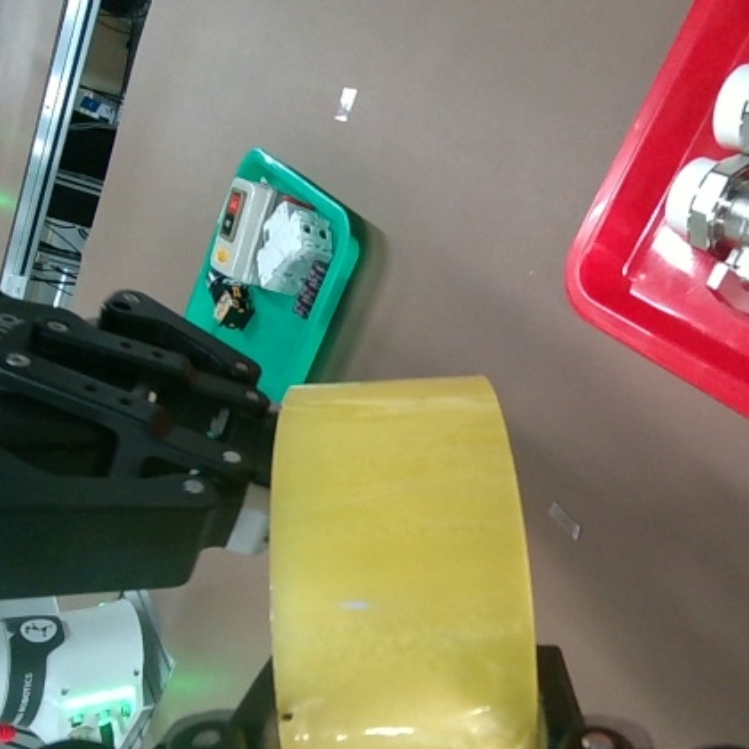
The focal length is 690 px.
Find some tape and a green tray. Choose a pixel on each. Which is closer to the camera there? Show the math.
Tape: pixel (403, 642), depth: about 13.2 cm
Green tray: pixel (280, 339), depth: about 71.9 cm
Comparison: 13.2 < 71.9
Answer: tape
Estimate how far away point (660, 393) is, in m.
0.407
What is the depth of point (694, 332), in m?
0.393
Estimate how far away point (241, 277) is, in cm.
71.3
